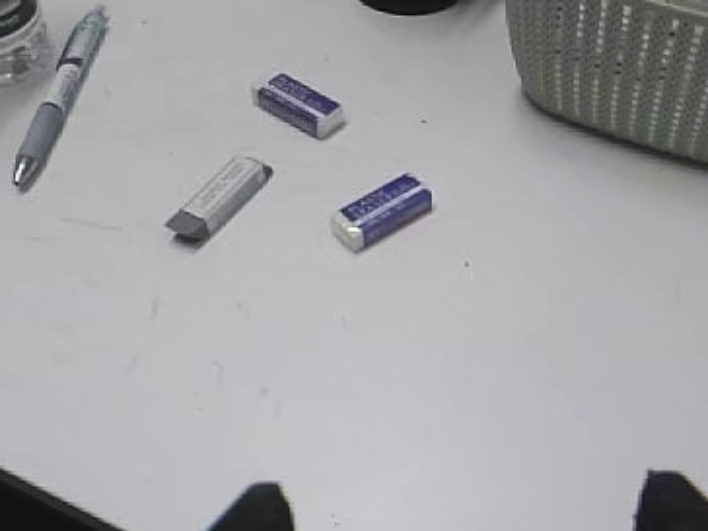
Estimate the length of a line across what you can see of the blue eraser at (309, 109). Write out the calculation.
True span ≈ 5.0 cm
Edges: (257, 82), (340, 126)
Span in the image = sqrt((340 - 257)^2 + (126 - 82)^2) = 94 px
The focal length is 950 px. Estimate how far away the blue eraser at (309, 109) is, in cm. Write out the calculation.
Depth = focal length * true span / span in the image = 950 * 5.0 / 94 = 50.5 cm
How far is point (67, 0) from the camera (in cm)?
55.9
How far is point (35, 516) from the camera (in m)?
1.155
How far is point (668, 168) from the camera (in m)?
0.489
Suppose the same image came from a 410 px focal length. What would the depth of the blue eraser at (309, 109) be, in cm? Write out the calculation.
Depth = focal length * true span / span in the image = 410 * 5.0 / 94 = 21.8 cm
